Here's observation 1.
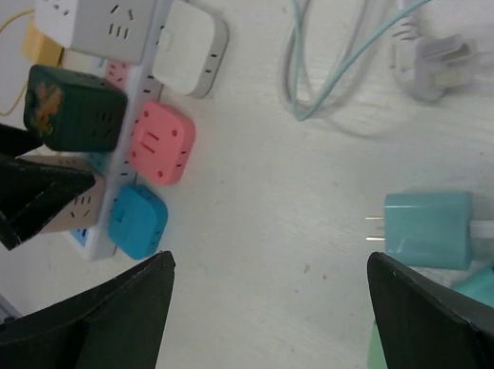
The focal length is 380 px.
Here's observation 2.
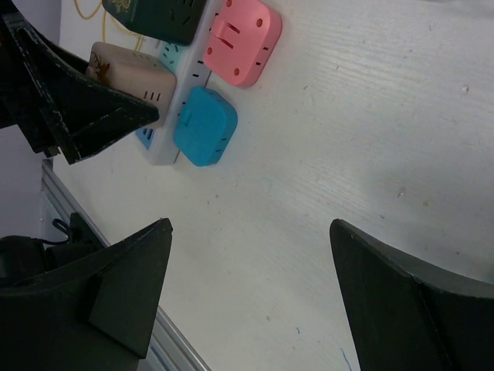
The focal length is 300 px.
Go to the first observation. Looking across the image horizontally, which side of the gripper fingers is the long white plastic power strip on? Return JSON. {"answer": "left"}
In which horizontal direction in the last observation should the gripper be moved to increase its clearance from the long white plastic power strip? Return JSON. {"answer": "right"}
